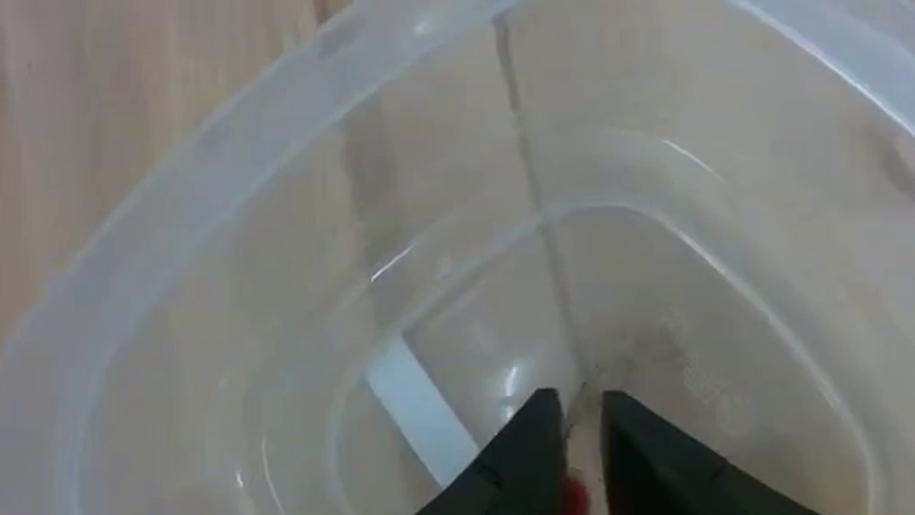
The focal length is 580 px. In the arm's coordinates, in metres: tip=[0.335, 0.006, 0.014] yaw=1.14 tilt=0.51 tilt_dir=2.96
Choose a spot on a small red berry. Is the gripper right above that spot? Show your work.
Small red berry: at (578, 507)
Going straight down, the gripper lands at: (599, 410)
Error right in the picture ≈ -0.005 m
Error up in the picture ≈ -0.022 m
Picture right, in the arm's axes = (cos(yaw), sin(yaw)) = (cos(1.14), sin(1.14)) = (0.418, 0.909)
Picture up, in the arm's axes = (-sin(yaw), cos(yaw)) = (-0.909, 0.418)
Move = error right × picture right + error up × picture up = -0.005 × (0.418, 0.909) + (-0.022) × (-0.909, 0.418) = (0.018, -0.014) m
New position = tip + move = (0.335, 0.006) + (0.018, -0.014) = (0.353, -0.008) m
Distance to move = √(0.018² + (-0.014)²) = 0.023 m
Lined up (within 0.02 m)? 0.023 ≥ 0.02, so no
